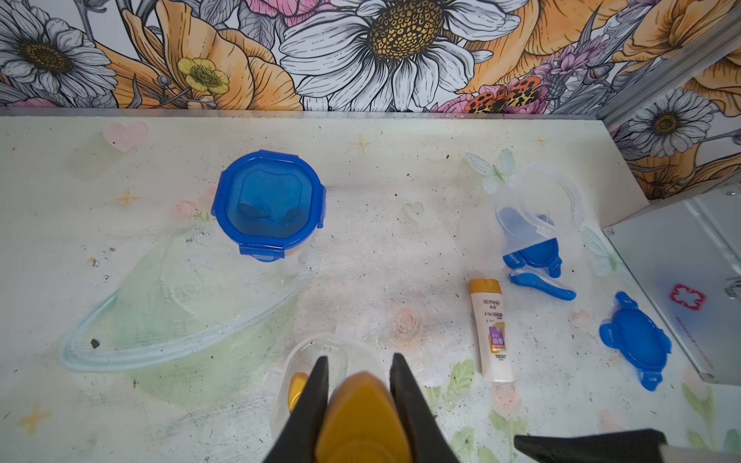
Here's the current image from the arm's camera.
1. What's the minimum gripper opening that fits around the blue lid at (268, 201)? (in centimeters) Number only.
8.5
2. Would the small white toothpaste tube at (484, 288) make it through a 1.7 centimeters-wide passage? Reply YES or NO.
NO.
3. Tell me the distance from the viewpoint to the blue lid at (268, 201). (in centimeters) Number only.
21.2
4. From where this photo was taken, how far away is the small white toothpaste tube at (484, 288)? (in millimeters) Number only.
359
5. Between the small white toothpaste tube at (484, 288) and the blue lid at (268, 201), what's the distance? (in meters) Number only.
0.303
